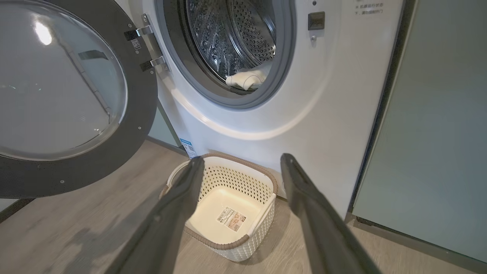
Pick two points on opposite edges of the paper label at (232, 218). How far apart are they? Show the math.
True span ≈ 7.1 cm
Edge pixels: (221, 212), (241, 224)
Apparent span = sqrt((241 - 221)^2 + (224 - 212)^2) = 23 px
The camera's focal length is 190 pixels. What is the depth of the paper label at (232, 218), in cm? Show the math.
Distance from the camera = focal length * true span / apparent span = 190 * 7.1 / 23 = 58.7 cm
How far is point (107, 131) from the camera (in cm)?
42.4
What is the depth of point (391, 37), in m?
0.193
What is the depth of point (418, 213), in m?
0.307
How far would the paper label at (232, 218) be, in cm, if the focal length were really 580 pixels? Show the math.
Distance from the camera = focal length * true span / apparent span = 580 * 7.1 / 23 = 179.0 cm
